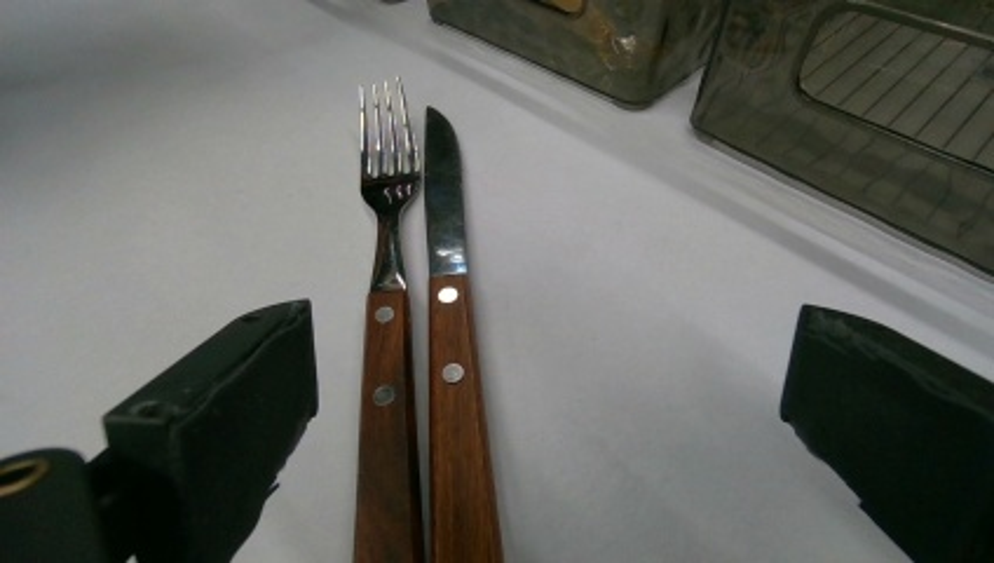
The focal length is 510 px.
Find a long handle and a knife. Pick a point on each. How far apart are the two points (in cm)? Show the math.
Long handle: at (387, 493), depth ≈ 11.9 cm
Knife: at (465, 496), depth ≈ 11.7 cm
Difference in the image plane ≈ 1.8 cm
Depth difference = 11.9 − 11.7 = 0.2 cm
Distance = √(difference in the image plane² + depth difference²) = √(1.8² + 0.2²) = 1.8 cm
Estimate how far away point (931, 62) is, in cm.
23.3
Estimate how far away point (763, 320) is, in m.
0.15
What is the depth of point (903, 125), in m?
0.20
